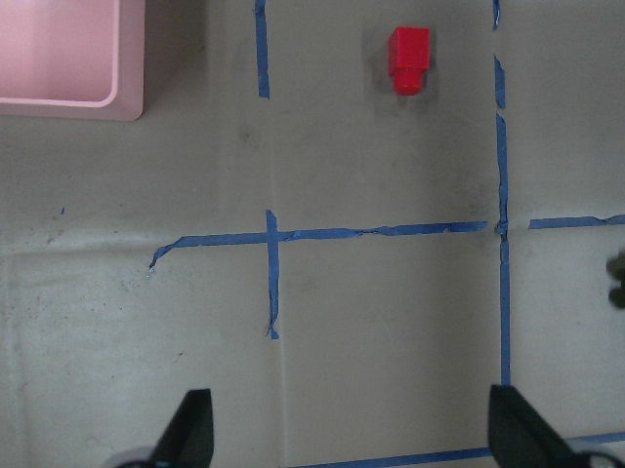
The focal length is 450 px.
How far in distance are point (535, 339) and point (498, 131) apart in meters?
0.223

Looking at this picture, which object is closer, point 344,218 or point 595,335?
point 344,218

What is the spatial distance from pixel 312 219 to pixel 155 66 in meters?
0.206

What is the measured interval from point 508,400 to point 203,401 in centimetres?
9.0

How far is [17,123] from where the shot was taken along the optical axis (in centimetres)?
41.7

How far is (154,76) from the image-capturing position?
1.400 ft

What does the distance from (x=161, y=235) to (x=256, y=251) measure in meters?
0.091

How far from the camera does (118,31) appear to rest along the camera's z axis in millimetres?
323

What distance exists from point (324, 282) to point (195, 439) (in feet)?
1.086

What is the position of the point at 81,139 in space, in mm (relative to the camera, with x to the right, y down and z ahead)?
(-218, -88, 424)

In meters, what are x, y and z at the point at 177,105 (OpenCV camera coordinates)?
(-0.130, -0.122, 0.430)

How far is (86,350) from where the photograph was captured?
0.436m

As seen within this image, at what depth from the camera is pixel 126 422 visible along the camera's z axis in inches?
17.48

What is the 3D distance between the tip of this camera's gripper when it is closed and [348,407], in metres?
0.328

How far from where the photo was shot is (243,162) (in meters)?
0.440

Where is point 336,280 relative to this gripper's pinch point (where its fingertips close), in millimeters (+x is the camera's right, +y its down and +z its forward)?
(10, -11, 296)

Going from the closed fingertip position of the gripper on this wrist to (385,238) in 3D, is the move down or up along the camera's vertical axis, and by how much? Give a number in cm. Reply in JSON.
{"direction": "up", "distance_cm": 5.3}

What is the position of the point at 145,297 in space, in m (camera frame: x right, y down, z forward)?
(-0.163, 0.062, 0.438)

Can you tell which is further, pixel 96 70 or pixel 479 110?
pixel 479 110

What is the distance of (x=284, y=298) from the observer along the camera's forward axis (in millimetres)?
452

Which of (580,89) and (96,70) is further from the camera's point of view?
(580,89)

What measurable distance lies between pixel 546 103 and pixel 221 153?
33.5cm

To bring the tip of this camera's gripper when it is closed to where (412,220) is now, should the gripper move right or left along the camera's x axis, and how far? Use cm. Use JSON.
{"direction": "right", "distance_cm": 8.7}

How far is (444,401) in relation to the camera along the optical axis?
47.5 cm

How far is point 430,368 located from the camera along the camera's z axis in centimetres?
47.1
